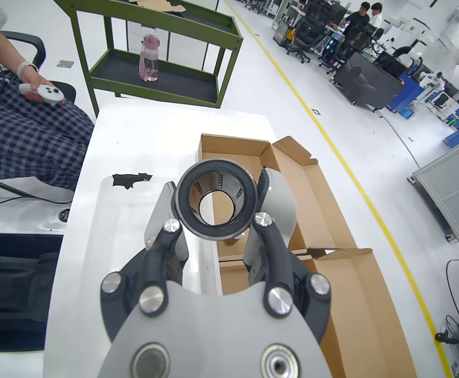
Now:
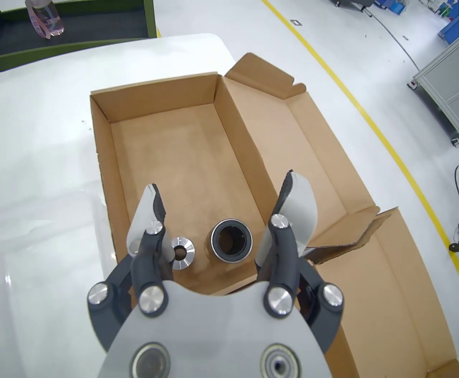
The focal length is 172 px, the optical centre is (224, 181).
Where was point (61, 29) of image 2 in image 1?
[155, 78]
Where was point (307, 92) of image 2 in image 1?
[318, 165]
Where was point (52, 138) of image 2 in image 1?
[163, 149]
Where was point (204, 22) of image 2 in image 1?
[247, 97]
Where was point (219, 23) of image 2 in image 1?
[258, 100]
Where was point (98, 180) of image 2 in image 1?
hidden
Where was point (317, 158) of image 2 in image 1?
[320, 208]
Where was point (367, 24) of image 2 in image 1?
[377, 123]
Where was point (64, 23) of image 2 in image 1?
[157, 74]
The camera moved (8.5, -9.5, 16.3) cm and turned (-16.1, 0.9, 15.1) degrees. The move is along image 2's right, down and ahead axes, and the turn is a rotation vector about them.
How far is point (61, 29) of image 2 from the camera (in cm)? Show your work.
Match in image 1: (155, 78)
Lens distortion: too large to triangulate
Depth ≈ 60.3 cm
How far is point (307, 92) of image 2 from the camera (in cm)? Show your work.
Match in image 1: (318, 165)
Lens distortion: small
Without the rotation = (318, 165) rotated by (16.1, -0.9, -15.1) degrees = (308, 88)
Shift in y = 88 - 92 = -4 px, too small to triangulate
Depth ≈ 41.4 cm
